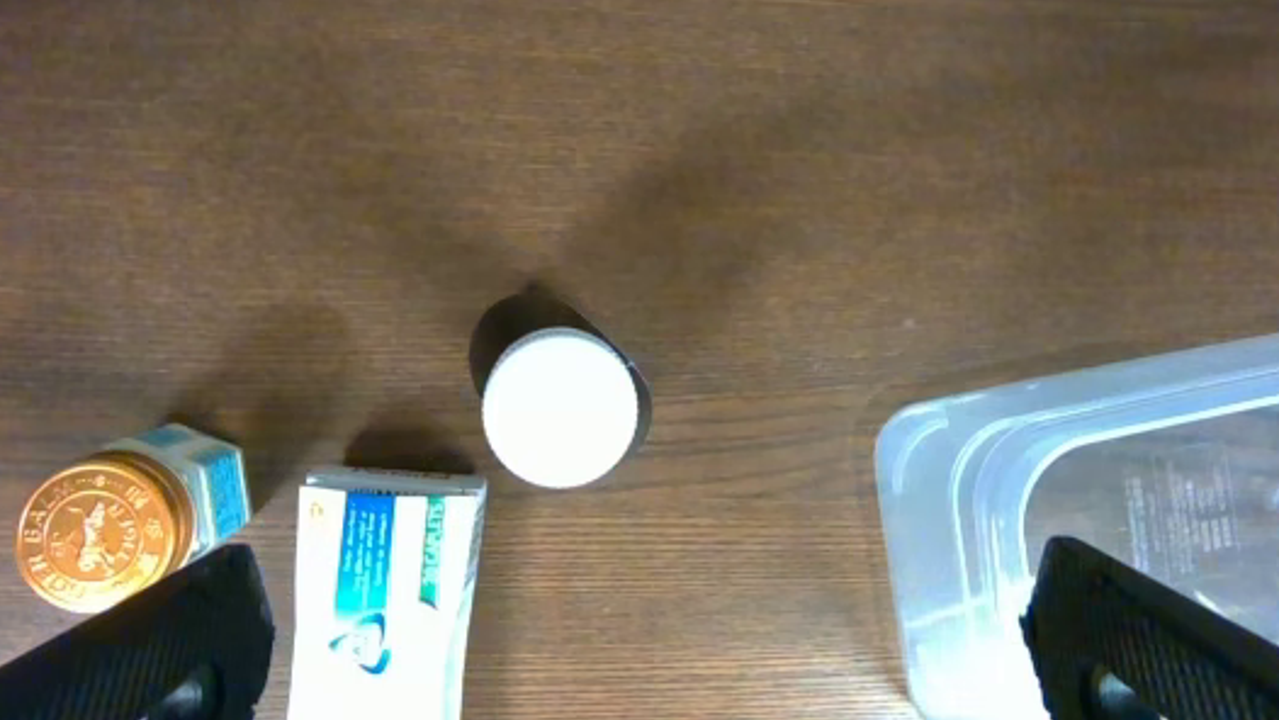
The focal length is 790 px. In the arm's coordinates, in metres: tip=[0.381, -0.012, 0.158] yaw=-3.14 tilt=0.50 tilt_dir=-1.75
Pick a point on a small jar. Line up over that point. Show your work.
Small jar: pixel (144, 507)
Spot straight below the gripper: (621, 485)
Gap right in the image ≈ -0.118 m
Gap up in the image ≈ -0.015 m
Image right, in the arm's axes = (cos(yaw), sin(yaw)) = (cos(-3.14), sin(-3.14)) = (-1.000, -0.002)
Image up, in the arm's axes = (-sin(yaw), cos(yaw)) = (0.002, -1.000)
Move = gap right × image right + gap up × image up = -0.118 × (-1.000, -0.002) + (-0.015) × (0.002, -1.000) = (0.118, 0.015) m
Target = tip + move = (0.381, -0.012) + (0.118, 0.015) = (0.499, 0.003) m
Length of the move = √(0.118² + 0.015²) = 0.119 m
Lined up before moving (within 0.02 m)? 0.119 ≥ 0.02, so no
